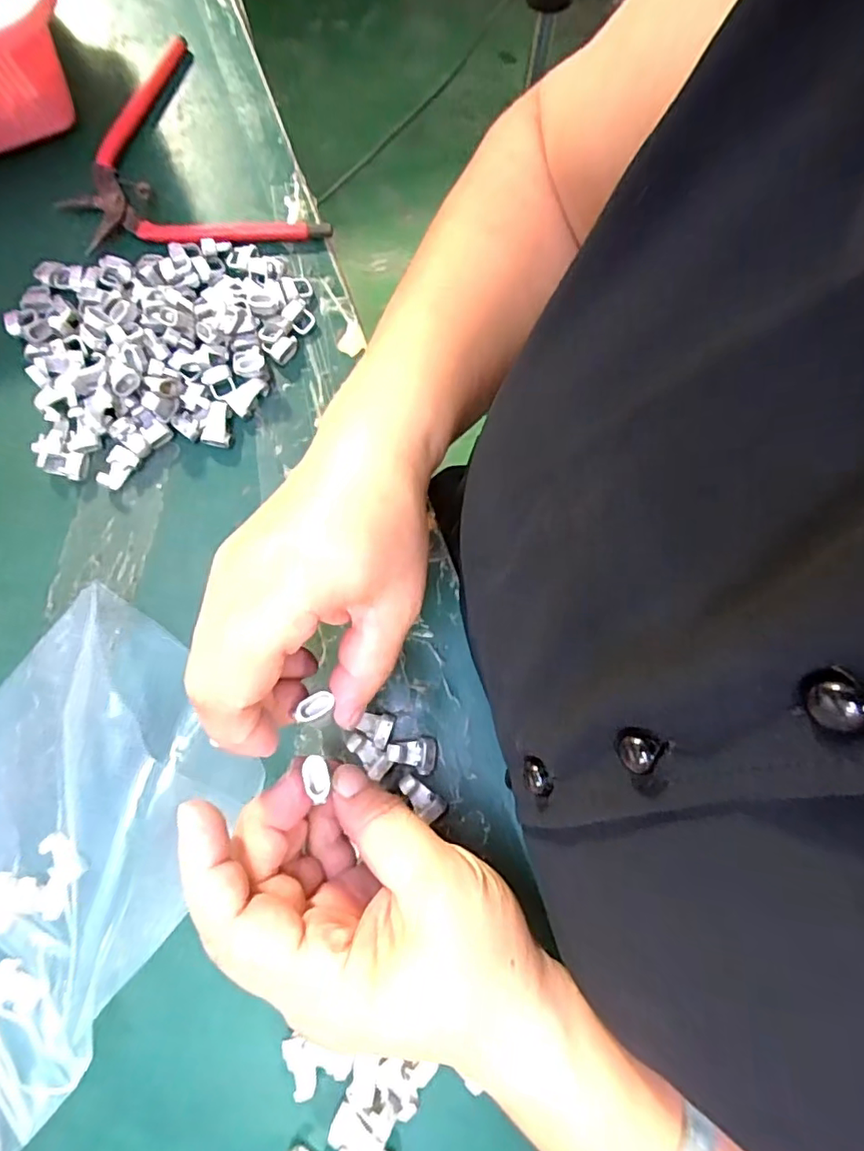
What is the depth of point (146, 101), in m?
0.313
